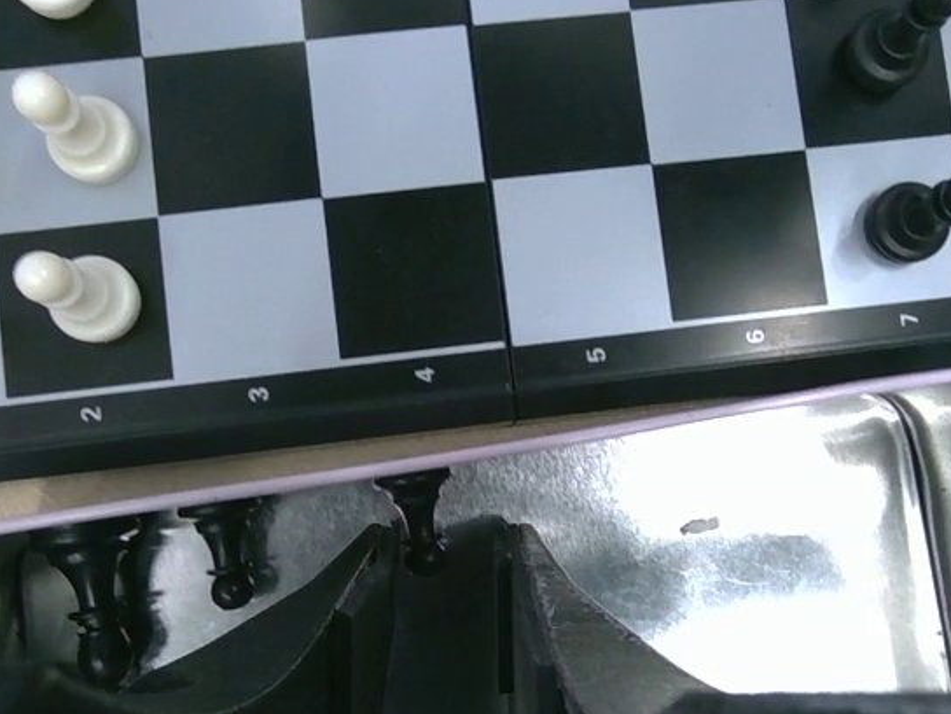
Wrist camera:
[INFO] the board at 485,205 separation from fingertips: 0.07 meters
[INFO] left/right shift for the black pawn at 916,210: right by 0.09 meters
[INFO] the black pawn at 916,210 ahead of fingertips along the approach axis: 0.04 meters
